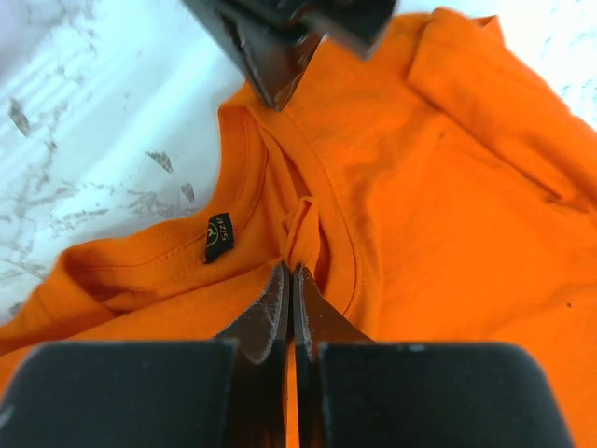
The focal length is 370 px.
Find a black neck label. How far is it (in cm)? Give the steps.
Pixel: (220, 237)
Opposite edges: (219, 214), (219, 256)
Span in the image = 256 − 214 = 42 px
True span ≈ 2.0 cm
Depth = focal length × true span ÷ span in the image = 370 × 2.0 ÷ 42 = 17.6 cm
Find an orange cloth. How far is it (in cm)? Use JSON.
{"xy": [423, 173], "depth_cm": 20.1}
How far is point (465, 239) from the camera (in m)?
0.207
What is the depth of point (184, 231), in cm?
16.6
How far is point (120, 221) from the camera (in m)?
0.171
